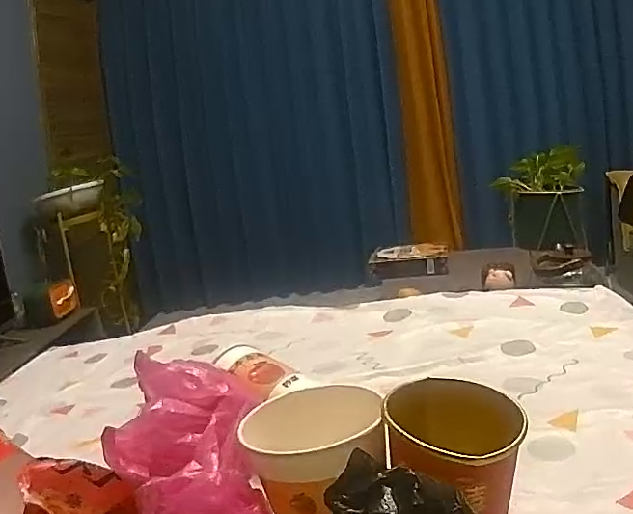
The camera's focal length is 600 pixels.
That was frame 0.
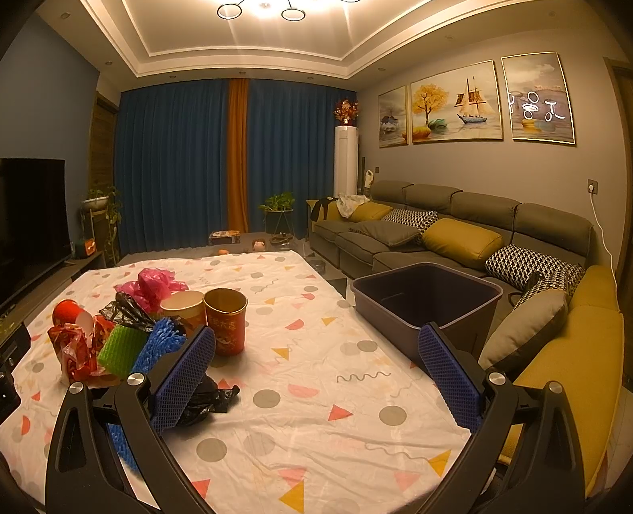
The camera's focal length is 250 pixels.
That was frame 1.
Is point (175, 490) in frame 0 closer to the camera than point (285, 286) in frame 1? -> Yes.
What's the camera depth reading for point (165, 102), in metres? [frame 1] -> Roughly 2.46m.
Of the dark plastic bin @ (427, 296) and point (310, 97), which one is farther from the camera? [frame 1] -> Point (310, 97).
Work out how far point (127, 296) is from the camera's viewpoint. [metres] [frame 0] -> Roughly 2.63m.
